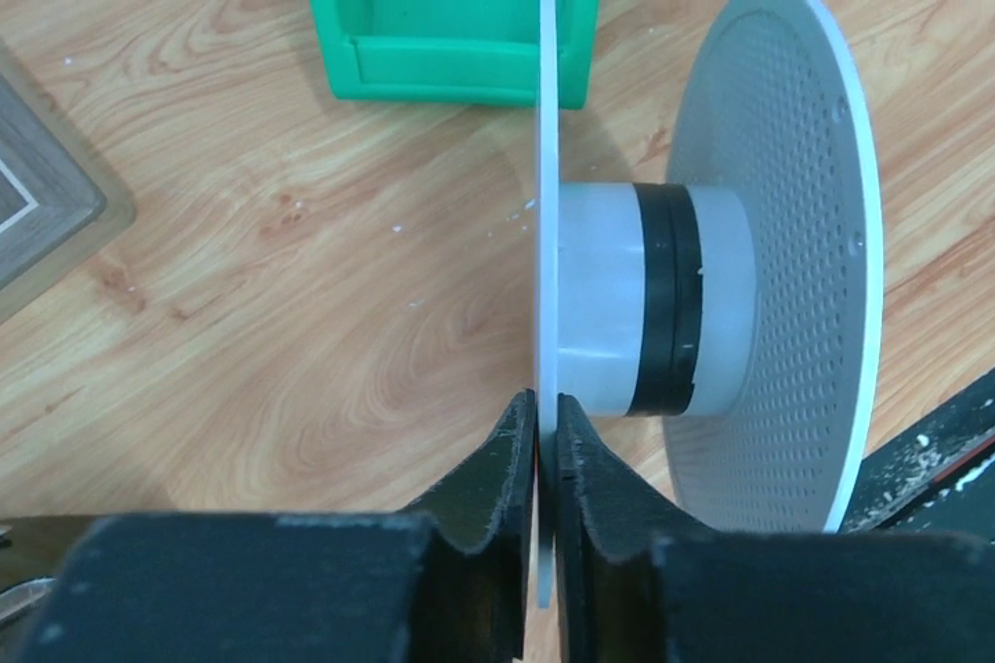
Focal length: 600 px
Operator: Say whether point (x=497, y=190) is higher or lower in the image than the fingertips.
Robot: In the image, point (x=497, y=190) appears higher than the fingertips.
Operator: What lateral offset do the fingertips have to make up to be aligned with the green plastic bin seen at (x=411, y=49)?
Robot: For the green plastic bin seen at (x=411, y=49): 6.1 cm left.
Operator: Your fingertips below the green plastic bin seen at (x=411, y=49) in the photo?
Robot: Yes.
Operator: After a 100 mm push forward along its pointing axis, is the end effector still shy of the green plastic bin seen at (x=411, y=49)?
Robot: Yes.
